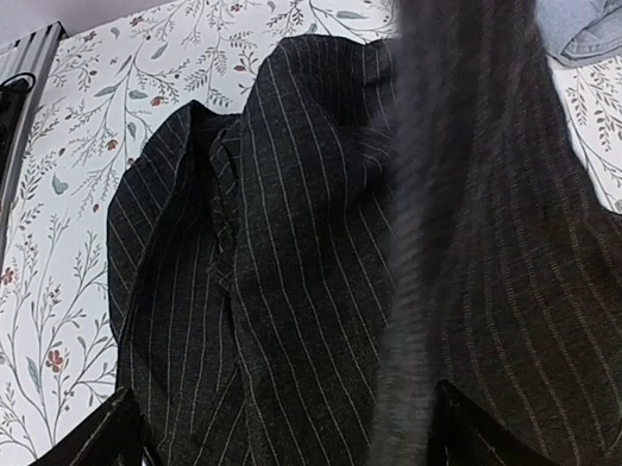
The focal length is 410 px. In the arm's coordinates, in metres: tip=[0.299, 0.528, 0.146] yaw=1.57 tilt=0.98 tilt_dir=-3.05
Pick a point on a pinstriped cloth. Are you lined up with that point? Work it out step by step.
Pinstriped cloth: at (247, 230)
Going straight down, the gripper lands at: (314, 412)
Gap right in the image: about -0.029 m
Gap up in the image: about 0.093 m
Image right, in the arm's axes = (cos(yaw), sin(yaw)) = (cos(1.57), sin(1.57)) = (0.001, 1.000)
Image up, in the arm's axes = (-sin(yaw), cos(yaw)) = (-1.000, 0.001)
Move = gap right * image right + gap up * image up = -0.029 * (0.001, 1.000) + 0.093 * (-1.000, 0.001) = (-0.093, -0.029) m
New position = tip + move = (0.299, 0.528) + (-0.093, -0.029) = (0.206, 0.499) m
Length of the move = sqrt((-0.093)^2 + (-0.029)^2) = 0.097 m
Lined up (within 0.02 m)? 0.097 >= 0.02, so no
